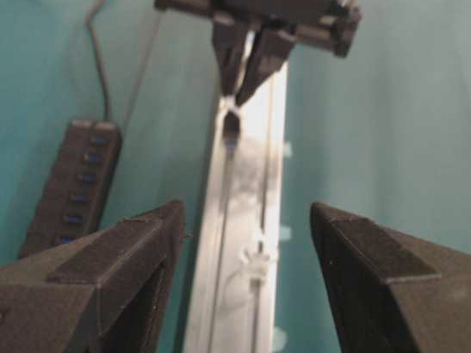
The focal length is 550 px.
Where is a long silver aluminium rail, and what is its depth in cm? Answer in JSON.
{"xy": [230, 317], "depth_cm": 38.6}
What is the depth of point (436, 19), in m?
0.65
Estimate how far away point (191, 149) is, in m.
0.50
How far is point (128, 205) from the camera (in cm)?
46.2
